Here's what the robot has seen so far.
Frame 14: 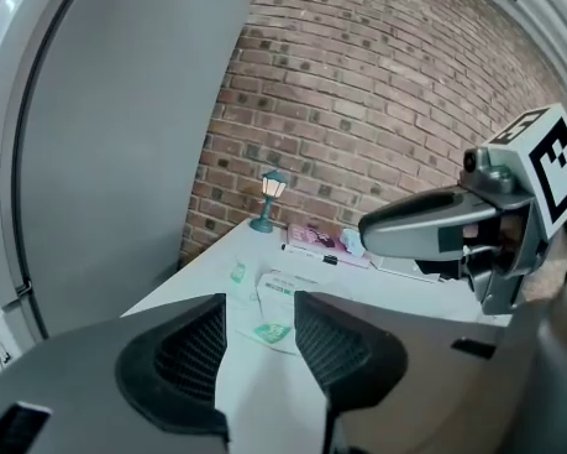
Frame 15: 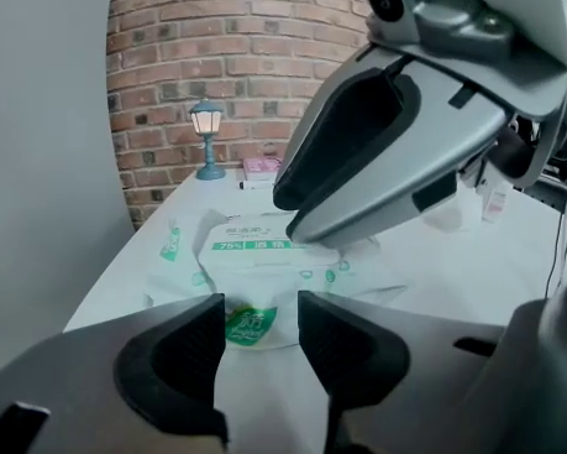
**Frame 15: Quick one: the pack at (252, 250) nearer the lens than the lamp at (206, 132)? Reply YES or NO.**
YES

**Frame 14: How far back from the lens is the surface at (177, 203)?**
I'd say 49.4 cm.

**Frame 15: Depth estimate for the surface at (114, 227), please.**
Close to 35.7 cm.

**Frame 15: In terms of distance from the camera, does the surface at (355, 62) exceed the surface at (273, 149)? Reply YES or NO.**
NO

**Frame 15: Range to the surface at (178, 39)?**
The camera is 29.4 cm from the surface at (178, 39).

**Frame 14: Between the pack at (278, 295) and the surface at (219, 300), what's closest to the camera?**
Should be the surface at (219, 300).

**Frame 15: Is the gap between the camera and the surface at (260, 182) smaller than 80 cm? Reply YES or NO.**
YES

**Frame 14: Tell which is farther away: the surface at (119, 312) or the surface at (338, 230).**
The surface at (338, 230) is the more distant one.

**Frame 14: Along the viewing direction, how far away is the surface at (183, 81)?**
Approximately 30.9 cm.

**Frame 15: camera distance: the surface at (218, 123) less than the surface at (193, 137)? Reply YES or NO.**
YES

